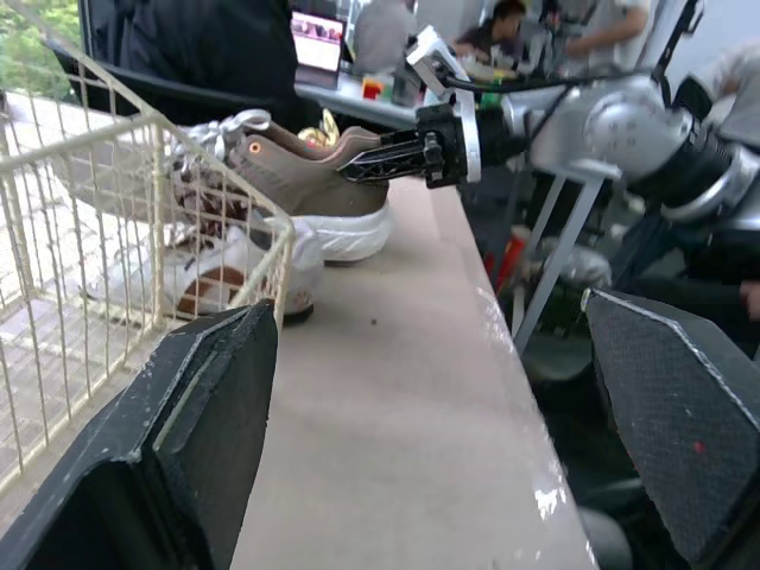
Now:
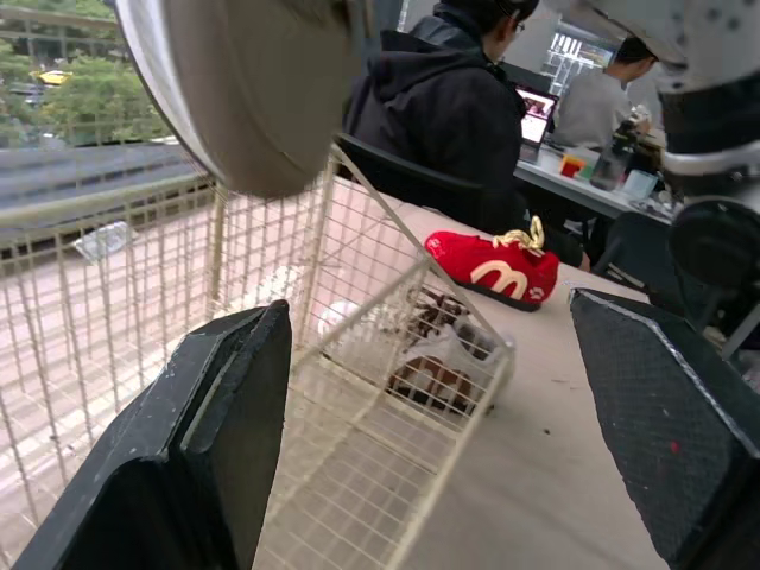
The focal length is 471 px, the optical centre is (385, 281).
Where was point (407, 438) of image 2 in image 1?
hidden
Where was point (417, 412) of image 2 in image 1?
hidden
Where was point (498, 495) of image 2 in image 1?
[329, 396]
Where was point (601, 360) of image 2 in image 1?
on the gripper
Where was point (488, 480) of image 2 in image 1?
[316, 384]
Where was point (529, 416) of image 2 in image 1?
[353, 311]
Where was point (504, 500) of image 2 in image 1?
[336, 399]
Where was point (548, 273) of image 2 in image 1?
hidden
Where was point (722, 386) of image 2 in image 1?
on the gripper
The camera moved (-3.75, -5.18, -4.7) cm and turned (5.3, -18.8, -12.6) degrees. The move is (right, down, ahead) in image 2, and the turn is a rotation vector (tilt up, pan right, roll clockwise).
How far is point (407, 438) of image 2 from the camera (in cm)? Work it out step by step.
Same point in image 1: hidden, so can't triangulate
Estimated depth: about 34.9 cm
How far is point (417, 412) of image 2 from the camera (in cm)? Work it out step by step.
Same point in image 1: hidden, so can't triangulate
Estimated depth: about 37.5 cm
